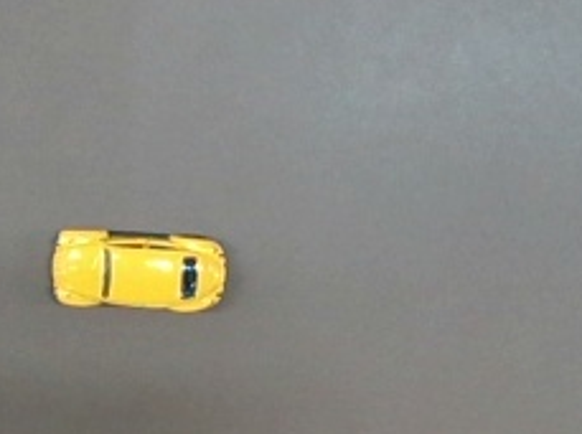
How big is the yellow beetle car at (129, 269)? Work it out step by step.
True size ≈ 10.4 cm
Opposite edges: (51, 266), (224, 274)
Size in pixels = √((224 - 51)² + (274 - 266)²) = 173 px
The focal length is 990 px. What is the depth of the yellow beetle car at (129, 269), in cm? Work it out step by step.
Depth = focal length × true size / size in pixels = 990 × 10.4 / 173 = 59.5 cm
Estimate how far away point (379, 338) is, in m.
0.626
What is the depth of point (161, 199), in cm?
62.1
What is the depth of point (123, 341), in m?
0.628
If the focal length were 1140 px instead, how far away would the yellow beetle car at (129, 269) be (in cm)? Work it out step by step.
Depth = focal length × true size / size in pixels = 1140 × 10.4 / 173 = 68.5 cm
